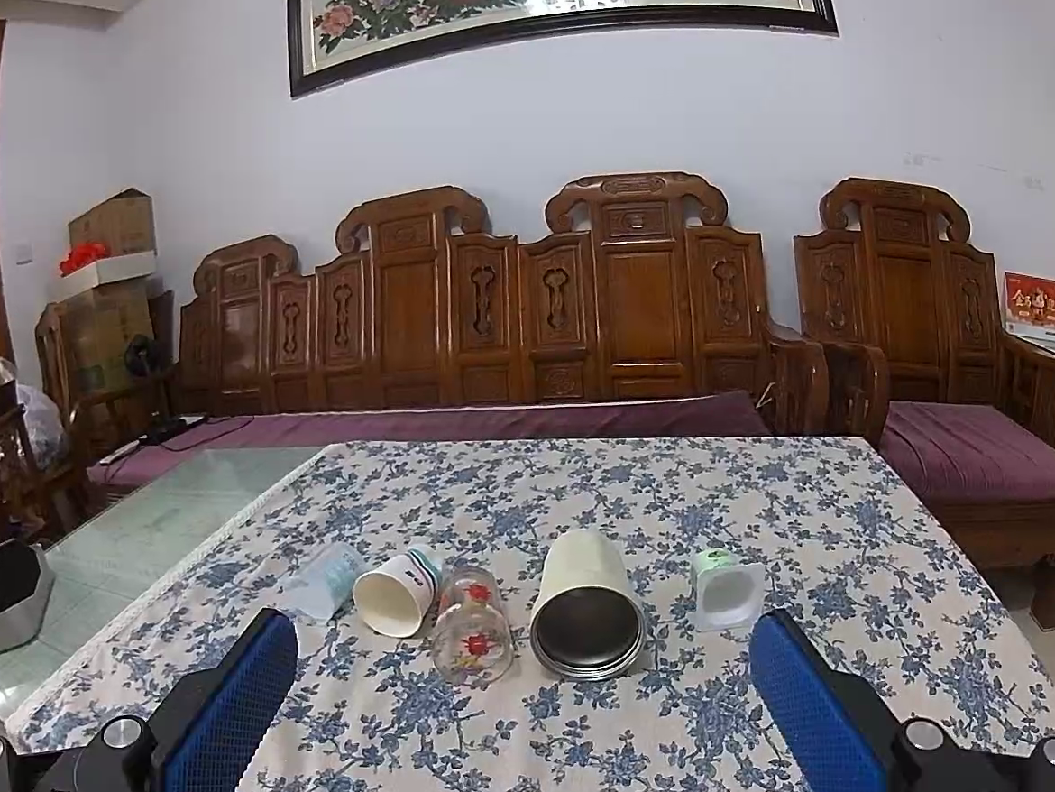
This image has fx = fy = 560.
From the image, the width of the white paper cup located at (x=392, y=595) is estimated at 9 centimetres.
